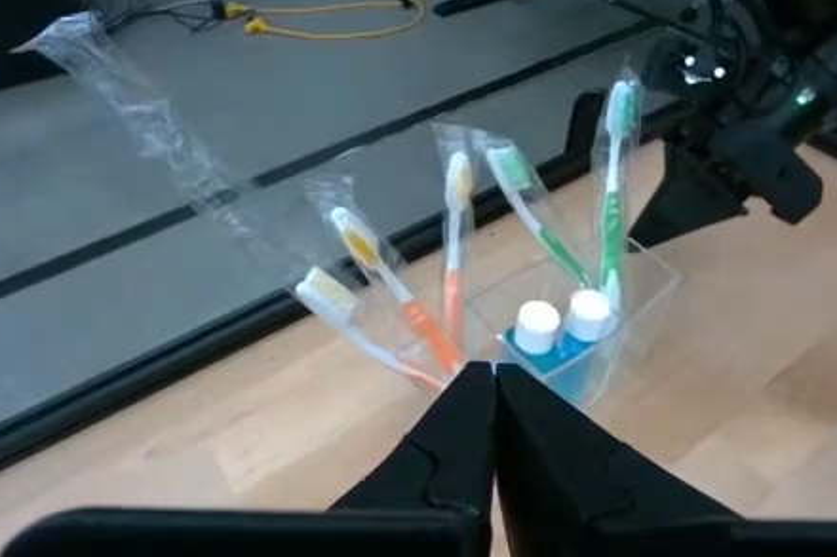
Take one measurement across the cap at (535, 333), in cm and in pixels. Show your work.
Real span ≈ 3.0 cm
Edges: (531, 355), (543, 301)
Span in the image = √((543 − 531)² + (355 − 301)²) = 55 px
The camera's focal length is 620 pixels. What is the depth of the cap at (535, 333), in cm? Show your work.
Depth = focal length × real span ÷ span in the image = 620 × 3.0 ÷ 55 = 33.8 cm
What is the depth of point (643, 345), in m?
0.44
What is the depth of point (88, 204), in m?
1.90
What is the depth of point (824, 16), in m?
0.35
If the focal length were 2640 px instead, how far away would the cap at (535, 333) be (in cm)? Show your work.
Depth = focal length × real span ÷ span in the image = 2640 × 3.0 ÷ 55 = 144.0 cm
